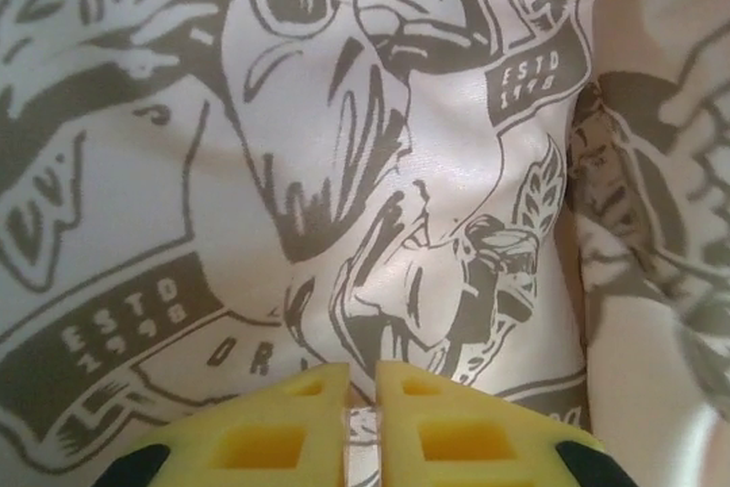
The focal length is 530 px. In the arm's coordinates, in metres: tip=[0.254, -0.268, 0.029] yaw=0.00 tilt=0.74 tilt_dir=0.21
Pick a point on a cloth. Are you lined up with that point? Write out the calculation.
Cloth: pixel (260, 123)
Going straight down, the gripper lands at: (323, 364)
Error right in the image ≈ -0.013 m
Error up in the image ≈ 0.048 m
Image right, in the arm's axes = (cos(yaw), sin(yaw)) = (cos(0.00), sin(0.00)) = (1.000, 0.000)
Image up, in the arm's axes = (-sin(yaw), cos(yaw)) = (0.000, 1.000)
Move = error right × image right + error up × image up = -0.013 × (1.000, 0.000) + 0.048 × (0.000, 1.000) = (-0.013, 0.048) m
Goal = tip + move = (0.254, -0.268) + (-0.013, 0.048) = (0.241, -0.220) m
Distance to move = √((-0.013)² + 0.048²) = 0.050 m
Lined up (within 0.02 m)? 0.050 ≥ 0.02, so no
